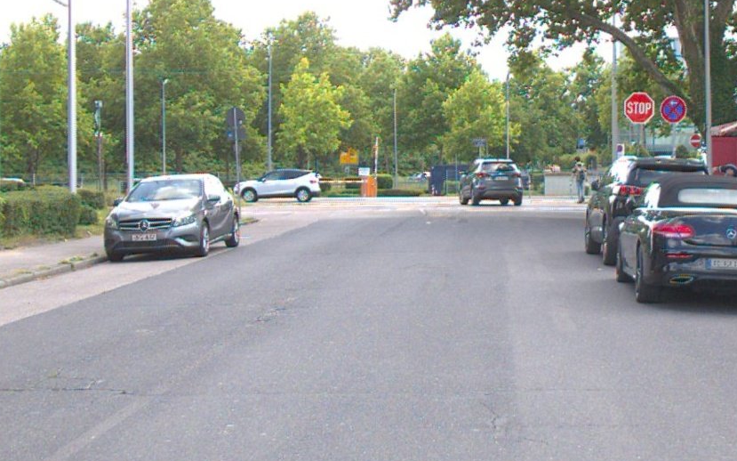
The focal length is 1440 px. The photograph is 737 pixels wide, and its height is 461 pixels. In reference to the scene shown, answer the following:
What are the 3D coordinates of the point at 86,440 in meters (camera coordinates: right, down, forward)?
(-1.59, 1.13, 8.29)

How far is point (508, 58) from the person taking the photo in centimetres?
4980

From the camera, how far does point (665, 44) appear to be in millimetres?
48065

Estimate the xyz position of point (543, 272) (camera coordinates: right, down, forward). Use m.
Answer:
(2.47, 0.57, 20.22)

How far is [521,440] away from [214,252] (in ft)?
63.6

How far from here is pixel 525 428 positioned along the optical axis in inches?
337

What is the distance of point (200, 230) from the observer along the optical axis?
25.5 m

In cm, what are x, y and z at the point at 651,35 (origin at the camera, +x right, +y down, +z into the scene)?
(951, -626, 4774)

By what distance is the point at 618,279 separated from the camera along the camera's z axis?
63.0 feet

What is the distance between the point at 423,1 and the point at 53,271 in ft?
84.2

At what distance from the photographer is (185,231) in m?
25.4

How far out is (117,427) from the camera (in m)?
8.73

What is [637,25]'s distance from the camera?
1876 inches

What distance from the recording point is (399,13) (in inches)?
1884

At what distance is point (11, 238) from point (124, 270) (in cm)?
621
